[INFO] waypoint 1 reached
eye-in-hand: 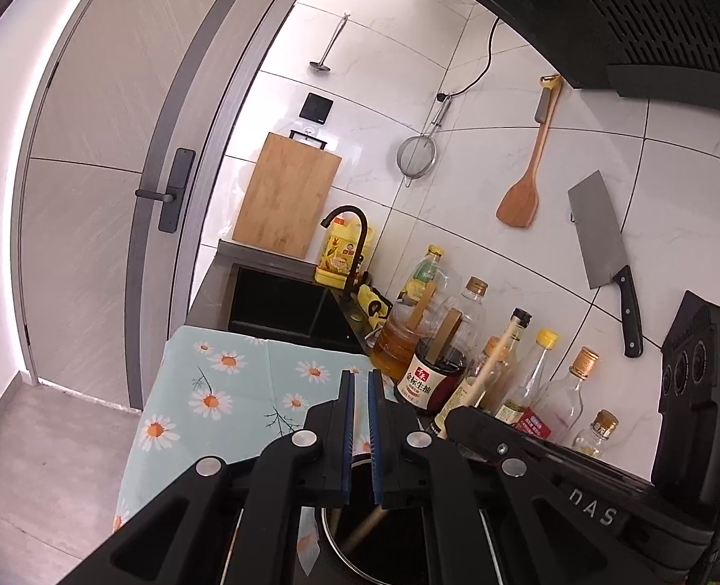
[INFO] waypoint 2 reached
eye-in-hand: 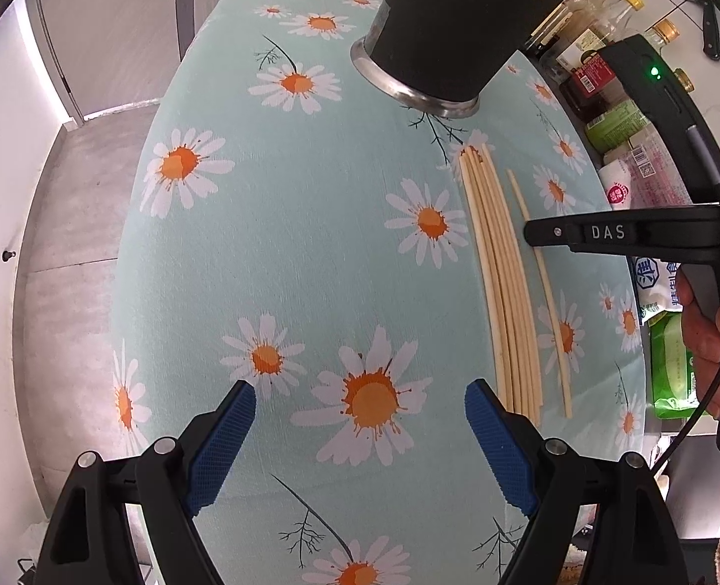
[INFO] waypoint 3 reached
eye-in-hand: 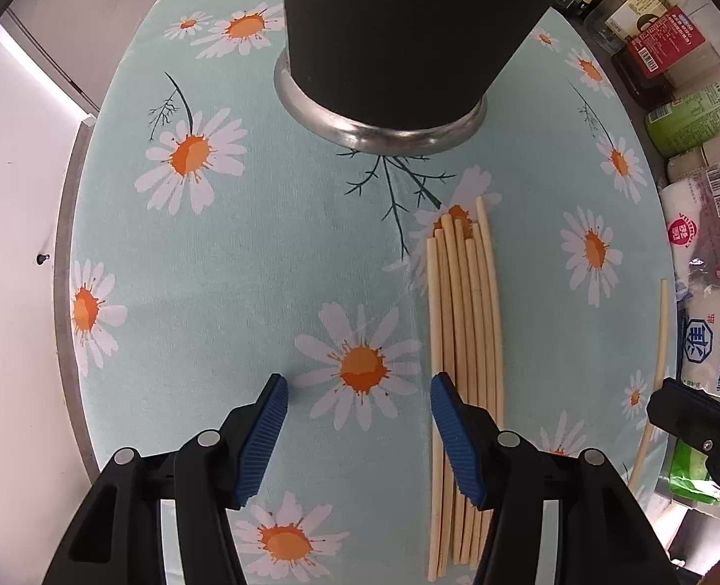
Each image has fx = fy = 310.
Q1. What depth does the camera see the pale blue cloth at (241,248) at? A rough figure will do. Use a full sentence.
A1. The pale blue cloth at (241,248) has a depth from the camera of 5 inches.

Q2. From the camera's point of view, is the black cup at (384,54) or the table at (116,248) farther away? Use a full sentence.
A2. As for the table at (116,248) and the black cup at (384,54), the farther away is the table.

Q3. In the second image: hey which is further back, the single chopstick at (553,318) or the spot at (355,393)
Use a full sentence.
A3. In terms of distance to the camera, between the single chopstick at (553,318) and the spot at (355,393) the larger belongs to the single chopstick at (553,318).

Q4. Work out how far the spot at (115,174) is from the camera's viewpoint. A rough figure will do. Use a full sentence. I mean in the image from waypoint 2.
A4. Measured from the camera, the spot at (115,174) is 36 inches away.

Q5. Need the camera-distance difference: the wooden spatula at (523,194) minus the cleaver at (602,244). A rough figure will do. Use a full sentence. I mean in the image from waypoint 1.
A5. Depth-wise, the wooden spatula at (523,194) exceeds the cleaver at (602,244) by 7 inches.

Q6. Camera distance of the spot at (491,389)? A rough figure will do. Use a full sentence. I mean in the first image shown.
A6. The spot at (491,389) lies at roughly 17 inches from the camera.

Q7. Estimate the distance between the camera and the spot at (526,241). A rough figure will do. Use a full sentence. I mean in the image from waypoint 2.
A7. The range from the camera to the spot at (526,241) is 8 inches.

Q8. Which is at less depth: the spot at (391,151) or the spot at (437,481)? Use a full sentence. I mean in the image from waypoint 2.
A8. Depth-wise, of the spot at (391,151) and the spot at (437,481), the nearer is the spot at (437,481).

